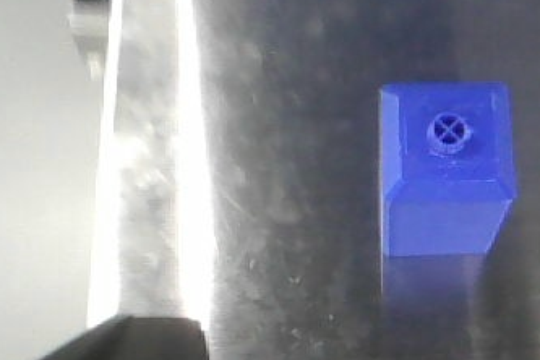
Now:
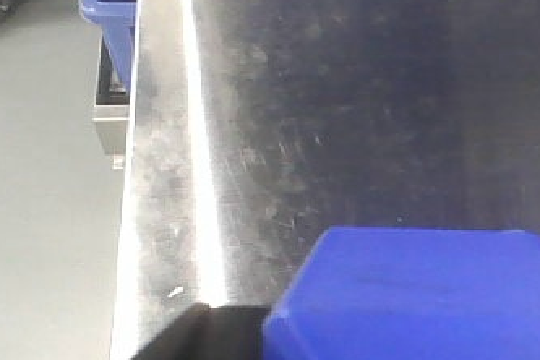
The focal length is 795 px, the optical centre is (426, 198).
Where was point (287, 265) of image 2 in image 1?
[277, 308]
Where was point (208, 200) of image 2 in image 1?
[193, 226]
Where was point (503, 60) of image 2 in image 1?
[518, 76]
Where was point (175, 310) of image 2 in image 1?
hidden
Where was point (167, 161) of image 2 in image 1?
[150, 177]
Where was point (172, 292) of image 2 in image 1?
hidden
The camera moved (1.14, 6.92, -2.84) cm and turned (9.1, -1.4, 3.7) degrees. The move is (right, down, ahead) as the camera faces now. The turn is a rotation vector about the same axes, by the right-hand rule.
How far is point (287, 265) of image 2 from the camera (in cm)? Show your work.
In image 1: (277, 308)
Lens distortion: small
With the camera's turn undone = (277, 308) rotated by (-9.1, 1.4, -3.7) degrees = (304, 449)
Parallax in y = 449 - 265 = 184 px
Pixels from centre = 449 - 198 = 251 px
Depth = (focal length * move down - pixels from centre * move ahead) / parallax = (795 * 6.92 - 251 * (-2.84)) / 184 = (5501.4 - (-712.84)) / 184 = 6214.24 / 184 = 33.8 cm
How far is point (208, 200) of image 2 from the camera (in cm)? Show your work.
In image 1: (193, 226)
Lens distortion: small
With the camera's turn undone = (193, 226) rotated by (-9.1, 1.4, -3.7) degrees = (216, 368)
Parallax in y = 368 - 200 = 168 px
Pixels from centre = 368 - 198 = 170 px
Depth = (focal length * move down - pixels from centre * move ahead) / parallax = (795 * 6.92 - 170 * (-2.84)) / 168 = (5501.4 - (-482.8)) / 168 = 5984.2 / 168 = 35.6 cm
